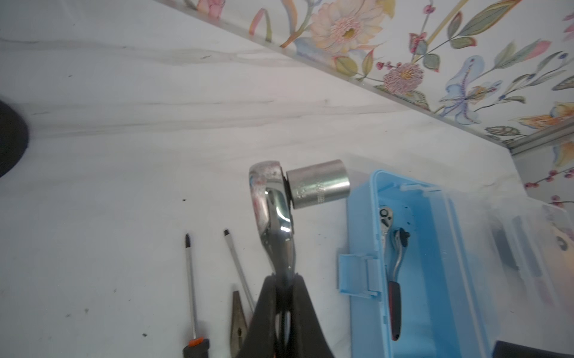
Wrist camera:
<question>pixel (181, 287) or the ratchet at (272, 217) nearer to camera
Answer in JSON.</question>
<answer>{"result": "ratchet at (272, 217)"}</answer>
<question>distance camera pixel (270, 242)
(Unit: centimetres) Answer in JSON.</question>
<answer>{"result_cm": 7.9}</answer>
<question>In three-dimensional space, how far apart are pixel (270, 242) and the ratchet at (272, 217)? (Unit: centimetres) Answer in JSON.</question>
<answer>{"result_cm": 1.0}</answer>
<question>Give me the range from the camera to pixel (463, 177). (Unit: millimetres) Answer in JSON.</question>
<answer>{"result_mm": 467}</answer>
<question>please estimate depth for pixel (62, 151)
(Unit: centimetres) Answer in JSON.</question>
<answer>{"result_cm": 23.6}</answer>
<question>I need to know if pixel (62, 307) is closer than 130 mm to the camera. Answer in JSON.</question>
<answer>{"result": false}</answer>
